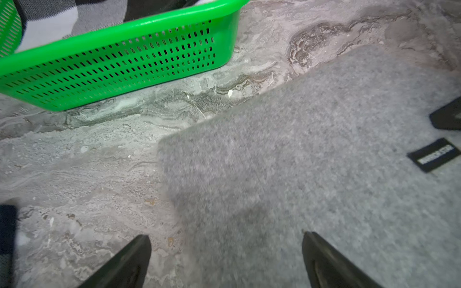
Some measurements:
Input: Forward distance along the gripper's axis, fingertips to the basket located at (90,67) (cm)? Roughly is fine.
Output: 14 centimetres ahead.
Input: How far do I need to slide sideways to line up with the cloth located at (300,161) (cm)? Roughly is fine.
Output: Maybe 8 centimetres right.
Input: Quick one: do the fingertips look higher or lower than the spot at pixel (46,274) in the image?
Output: In the image, the fingertips appear higher than the spot at pixel (46,274).
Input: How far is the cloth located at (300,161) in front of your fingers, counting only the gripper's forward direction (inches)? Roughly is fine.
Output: Around 4 inches forward.
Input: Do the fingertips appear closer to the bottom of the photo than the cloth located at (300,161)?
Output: Yes.
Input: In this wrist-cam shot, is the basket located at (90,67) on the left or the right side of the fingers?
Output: Left, as far as I can tell.
